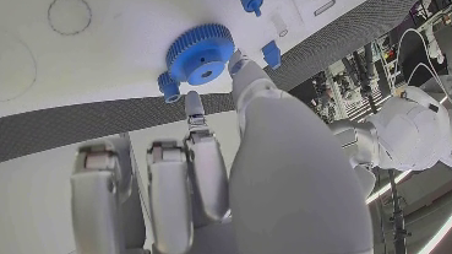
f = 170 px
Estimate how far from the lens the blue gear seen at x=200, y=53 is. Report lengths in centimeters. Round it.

Roughly 12 centimeters.

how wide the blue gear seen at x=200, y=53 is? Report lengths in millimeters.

Roughly 56 millimeters.

